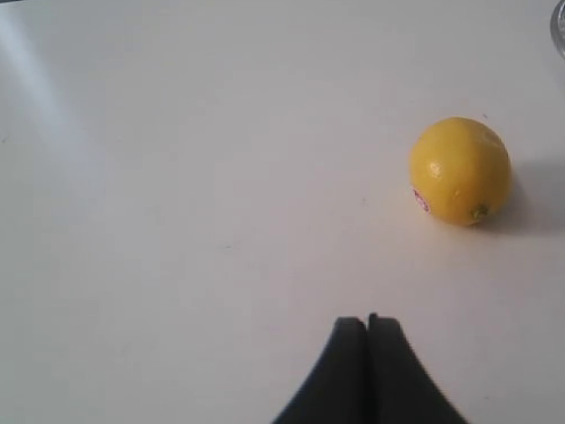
(1) Along the gripper's axis, how far is the lemon ahead of the jaws? No need to be exact.
Solution: Counting only the direction the gripper points, the lemon is ahead of the jaw tips by 18 cm.
(2) side-to-side offset of the lemon from fingertips
No need to be exact.
Solution: With respect to the gripper tips, the lateral displacement of the lemon is 5 cm right.
